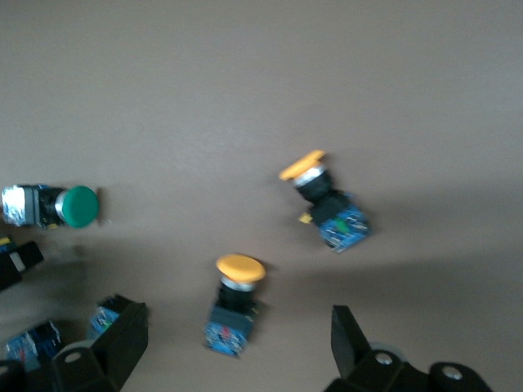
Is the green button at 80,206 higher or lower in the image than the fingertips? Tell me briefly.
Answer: The green button at 80,206 is higher in the image.
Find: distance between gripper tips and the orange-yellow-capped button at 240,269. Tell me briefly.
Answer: Close to 99 millimeters.
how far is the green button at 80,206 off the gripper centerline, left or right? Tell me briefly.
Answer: 154 millimeters to the left or so.
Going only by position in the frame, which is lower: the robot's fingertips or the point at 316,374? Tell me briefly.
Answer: In the frame, the point at 316,374 appears lower than the robot's fingertips.
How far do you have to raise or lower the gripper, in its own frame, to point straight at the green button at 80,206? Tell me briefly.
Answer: Should be 37 millimeters up.
